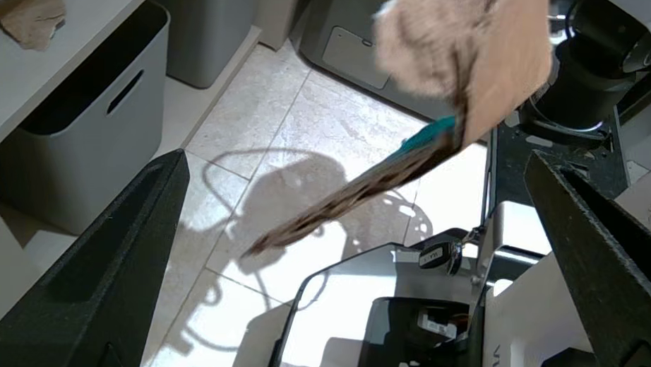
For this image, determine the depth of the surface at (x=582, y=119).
Approx. 47.9 cm

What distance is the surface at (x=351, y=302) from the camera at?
Approx. 56.9 cm

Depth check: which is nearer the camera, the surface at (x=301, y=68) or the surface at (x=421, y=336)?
The surface at (x=421, y=336)

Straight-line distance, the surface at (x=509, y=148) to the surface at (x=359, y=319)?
Approx. 26.5 cm

